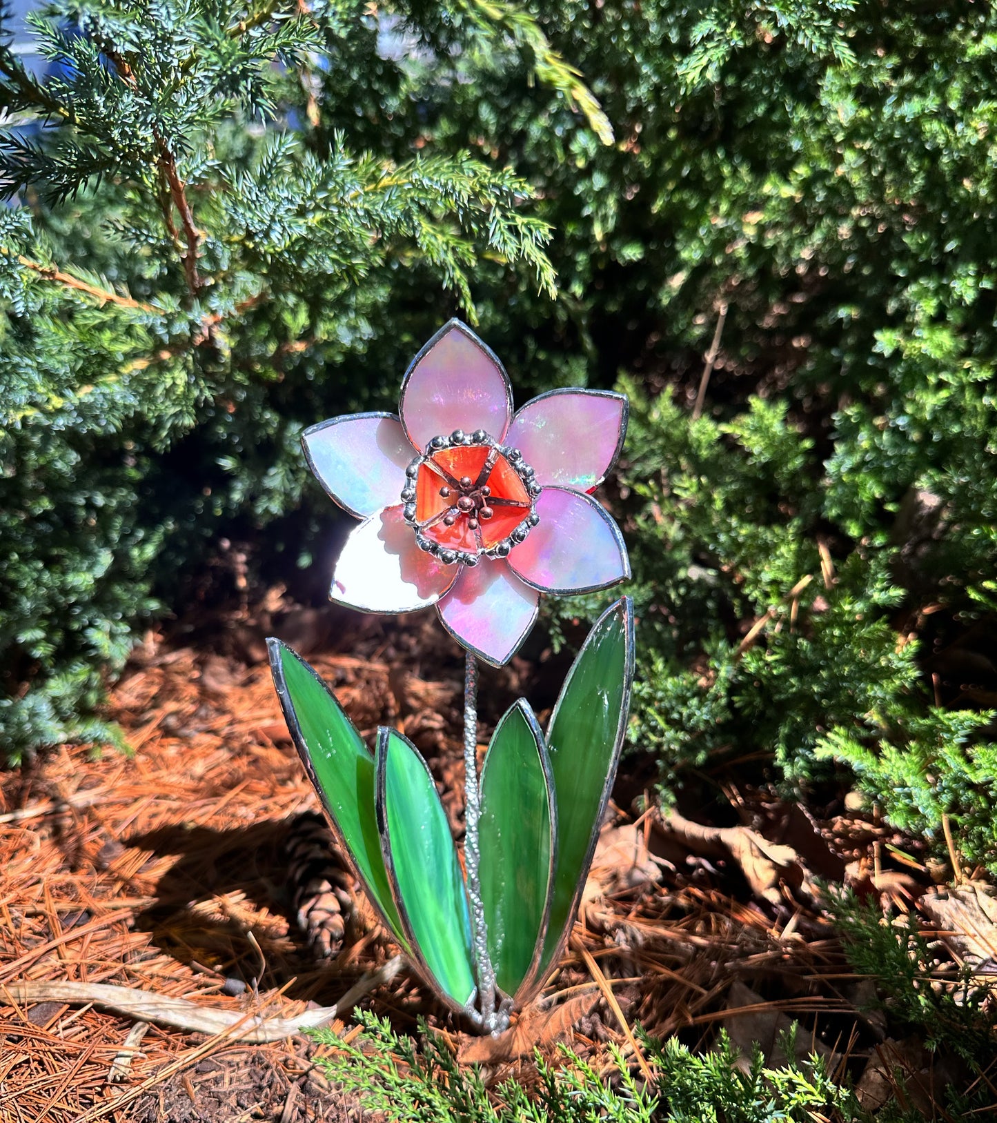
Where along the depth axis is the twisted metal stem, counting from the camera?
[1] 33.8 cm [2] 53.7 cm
1
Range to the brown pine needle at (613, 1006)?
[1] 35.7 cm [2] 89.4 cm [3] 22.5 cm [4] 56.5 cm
1
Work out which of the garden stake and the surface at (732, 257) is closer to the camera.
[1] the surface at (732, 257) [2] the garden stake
2
